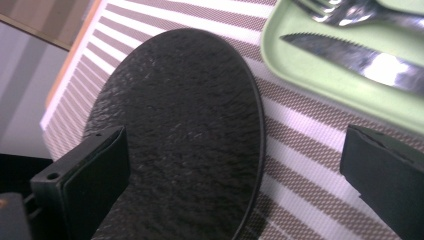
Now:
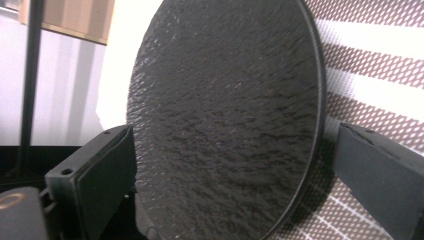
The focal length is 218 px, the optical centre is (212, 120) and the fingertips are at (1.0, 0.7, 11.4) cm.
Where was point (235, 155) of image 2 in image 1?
[188, 195]
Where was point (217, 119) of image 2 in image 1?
[176, 160]
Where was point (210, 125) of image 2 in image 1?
[168, 164]
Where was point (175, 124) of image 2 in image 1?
[134, 156]
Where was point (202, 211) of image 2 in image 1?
out of view
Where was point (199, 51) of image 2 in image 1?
[169, 96]
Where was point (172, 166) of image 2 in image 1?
[124, 197]
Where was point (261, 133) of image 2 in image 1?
[213, 180]
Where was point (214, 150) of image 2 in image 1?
[169, 187]
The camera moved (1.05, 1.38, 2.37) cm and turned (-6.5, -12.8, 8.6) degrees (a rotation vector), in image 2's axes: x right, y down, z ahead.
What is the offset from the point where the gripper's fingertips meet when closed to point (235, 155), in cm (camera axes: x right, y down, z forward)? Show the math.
Match in image 1: (188, 195)
Lens distortion: small
Corrected for the turn = (188, 195) rotated by (6.5, 12.8, -8.6) degrees = (246, 168)
Disparity in y = 168 - 155 = 13 px
Pixels from centre = 168 - 120 = 48 px
Depth = (focal length × move down - pixels from centre × move ahead) / disparity = (218 × 1.38 - 48 × 2.37) / 13 = (300.84 - 113.76) / 13 = 187.08 / 13 = 14.4 cm
Right of the camera = (x - centre x) × depth / focal length = (235 - 212) × 14.4 / 218 = 1.5 cm
Down from the camera = (y - centre y) × depth / focal length = (155 - 120) × 14.4 / 218 = 2.3 cm
From the fingertips = (right, down, depth) - fingertips = (1.5, 2.3, 14.4) - (1.0, 0.7, 11.4) = (0.5, 1.6, 3.0) cm
Is that point where the fingertips would close? no
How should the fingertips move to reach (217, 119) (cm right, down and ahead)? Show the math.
Match in image 1: (176, 160)
Lens distortion: small
Corrected for the turn = (176, 160) rotated by (6.5, 12.8, -8.6) degrees = (229, 136)
Disparity in y = 136 - 119 = 17 px
Pixels from centre = 136 - 120 = 16 px
Depth = (focal length × move down - pixels from centre × move ahead) / disparity = (218 × 1.38 - 16 × 2.37) / 17 = (300.84 - 37.92) / 17 = 262.92 / 17 = 15.5 cm
Right of the camera = (x - centre x) × depth / focal length = (217 - 212) × 15.5 / 218 = 0.4 cm
Down from the camera = (y - centre y) × depth / focal length = (119 - 120) × 15.5 / 218 = -0.1 cm
From the fingertips = (right, down, depth) - fingertips = (0.4, -0.1, 15.5) - (1.0, 0.7, 11.4) = (-0.6, -0.8, 4.1) cm
Is that point where the fingertips would close? no
